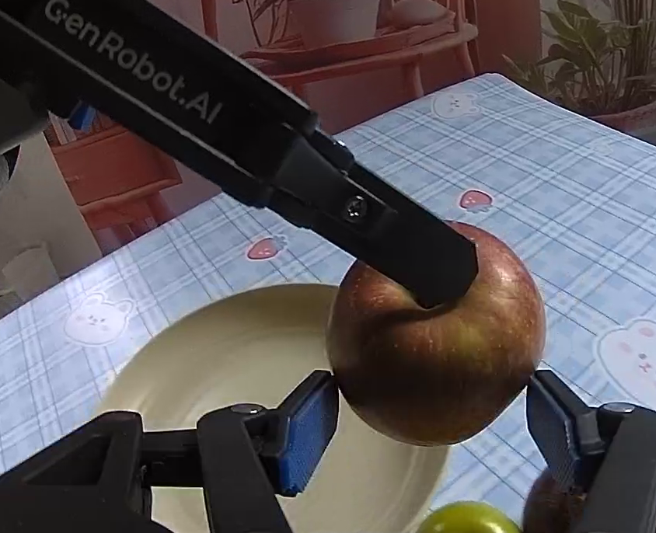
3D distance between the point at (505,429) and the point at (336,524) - 0.093m
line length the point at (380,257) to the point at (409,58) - 0.812m
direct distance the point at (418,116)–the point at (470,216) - 0.173m
